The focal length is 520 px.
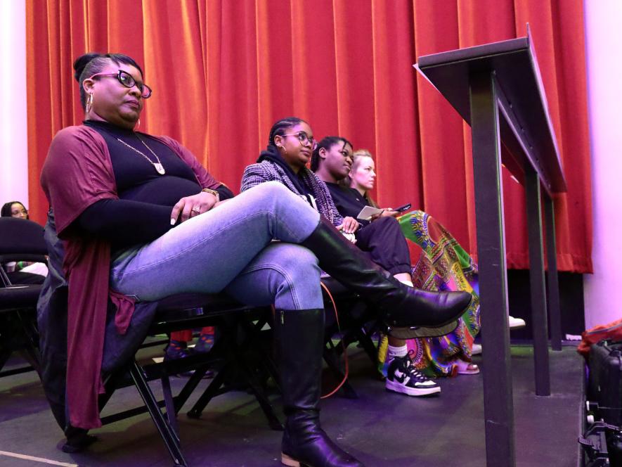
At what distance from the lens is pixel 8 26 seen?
13.7 feet

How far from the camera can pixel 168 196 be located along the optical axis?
1381 millimetres

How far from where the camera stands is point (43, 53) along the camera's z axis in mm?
4006

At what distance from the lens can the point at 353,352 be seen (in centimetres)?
263

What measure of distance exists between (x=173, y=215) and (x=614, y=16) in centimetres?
236

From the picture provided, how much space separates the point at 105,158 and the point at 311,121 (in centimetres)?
183

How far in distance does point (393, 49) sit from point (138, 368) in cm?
220

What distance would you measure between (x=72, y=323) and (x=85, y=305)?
0.16 ft

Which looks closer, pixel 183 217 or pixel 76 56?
pixel 183 217

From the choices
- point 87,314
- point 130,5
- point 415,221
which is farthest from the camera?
point 130,5

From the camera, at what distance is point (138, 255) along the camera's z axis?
4.08 feet

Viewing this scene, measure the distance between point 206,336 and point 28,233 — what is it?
95cm

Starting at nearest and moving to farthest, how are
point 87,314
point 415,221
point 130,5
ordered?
point 87,314
point 415,221
point 130,5

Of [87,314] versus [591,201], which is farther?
[591,201]

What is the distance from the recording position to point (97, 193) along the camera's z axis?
1.20 metres

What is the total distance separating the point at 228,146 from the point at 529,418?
234cm

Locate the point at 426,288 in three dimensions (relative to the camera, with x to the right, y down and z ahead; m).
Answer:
(0.48, 0.22, 2.14)

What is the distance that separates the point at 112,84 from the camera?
4.64ft

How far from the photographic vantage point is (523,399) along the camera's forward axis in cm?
161

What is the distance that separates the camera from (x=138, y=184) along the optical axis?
4.51 feet

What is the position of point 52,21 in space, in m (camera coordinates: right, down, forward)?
(-1.91, -1.57, 3.88)

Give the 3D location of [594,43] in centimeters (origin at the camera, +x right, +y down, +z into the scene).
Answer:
(138, -92, 252)

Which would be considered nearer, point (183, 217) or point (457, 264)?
point (183, 217)
